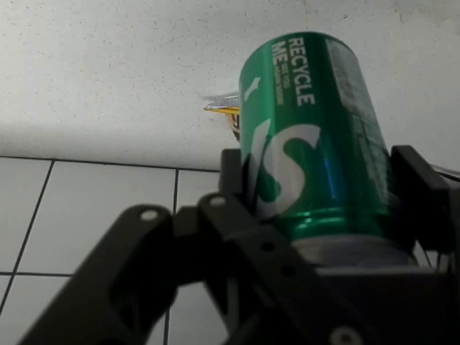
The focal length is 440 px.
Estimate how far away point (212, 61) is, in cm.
60.5
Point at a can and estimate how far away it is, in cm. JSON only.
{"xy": [311, 111], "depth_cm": 15.3}
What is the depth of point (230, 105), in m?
0.64
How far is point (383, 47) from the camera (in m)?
0.60
